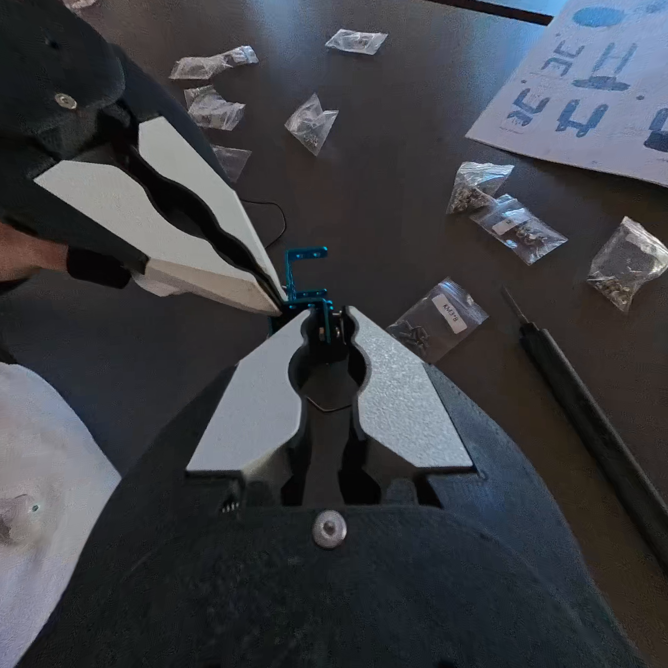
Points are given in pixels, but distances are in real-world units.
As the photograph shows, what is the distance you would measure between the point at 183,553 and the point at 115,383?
0.700ft

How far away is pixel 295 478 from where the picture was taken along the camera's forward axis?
0.175 m

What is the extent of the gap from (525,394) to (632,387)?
2.51 inches

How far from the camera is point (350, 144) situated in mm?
273

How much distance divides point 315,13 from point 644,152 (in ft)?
1.334

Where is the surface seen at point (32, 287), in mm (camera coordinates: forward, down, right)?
(250, -42, -269)

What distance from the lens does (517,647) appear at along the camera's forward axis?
3.8 cm

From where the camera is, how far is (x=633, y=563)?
5.72 inches

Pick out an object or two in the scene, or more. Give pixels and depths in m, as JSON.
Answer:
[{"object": "printed sheet", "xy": [596, 90], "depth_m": 0.257}, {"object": "bracket", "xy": [303, 254], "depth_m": 0.167}]

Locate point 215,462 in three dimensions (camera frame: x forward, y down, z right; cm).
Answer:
(6.5, 3.0, -2.8)

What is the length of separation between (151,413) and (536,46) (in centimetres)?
50.4

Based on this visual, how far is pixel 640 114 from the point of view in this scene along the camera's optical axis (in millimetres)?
236

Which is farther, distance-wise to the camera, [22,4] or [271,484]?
[22,4]

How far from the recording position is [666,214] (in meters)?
0.212

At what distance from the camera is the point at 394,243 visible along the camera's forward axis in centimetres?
22.9

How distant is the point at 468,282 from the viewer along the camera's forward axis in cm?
21.0

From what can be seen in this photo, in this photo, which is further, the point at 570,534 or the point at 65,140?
the point at 65,140

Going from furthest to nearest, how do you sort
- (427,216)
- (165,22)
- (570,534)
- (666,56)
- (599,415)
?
1. (165,22)
2. (666,56)
3. (427,216)
4. (599,415)
5. (570,534)
